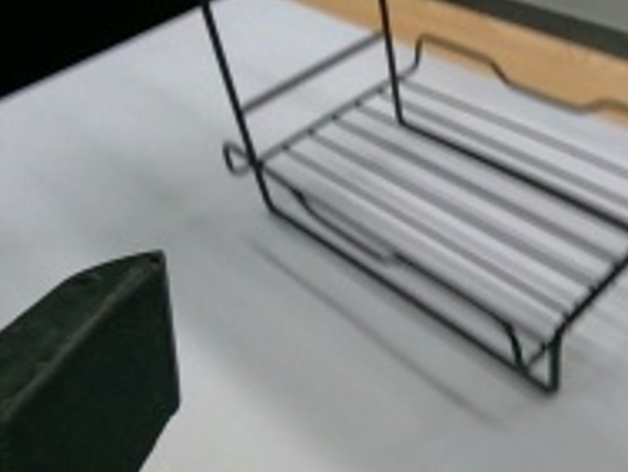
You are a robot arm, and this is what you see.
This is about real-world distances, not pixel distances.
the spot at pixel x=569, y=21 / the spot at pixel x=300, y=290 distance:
145.5 cm
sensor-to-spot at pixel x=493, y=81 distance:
47.1 cm
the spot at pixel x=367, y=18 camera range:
61.5 cm
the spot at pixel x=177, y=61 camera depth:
57.8 cm
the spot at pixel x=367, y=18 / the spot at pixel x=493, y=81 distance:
18.2 cm
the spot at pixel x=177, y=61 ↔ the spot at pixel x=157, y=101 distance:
5.8 cm
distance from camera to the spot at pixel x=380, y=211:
39.7 cm
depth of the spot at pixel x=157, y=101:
53.5 cm
